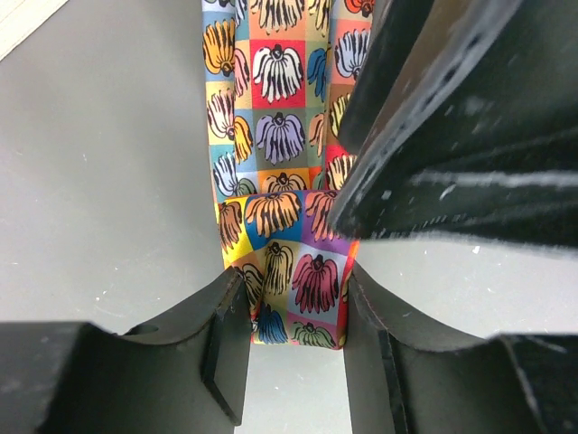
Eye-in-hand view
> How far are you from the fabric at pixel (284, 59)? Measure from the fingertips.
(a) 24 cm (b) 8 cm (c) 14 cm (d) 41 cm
b
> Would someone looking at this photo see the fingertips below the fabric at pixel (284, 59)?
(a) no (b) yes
b
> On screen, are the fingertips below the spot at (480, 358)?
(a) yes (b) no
b
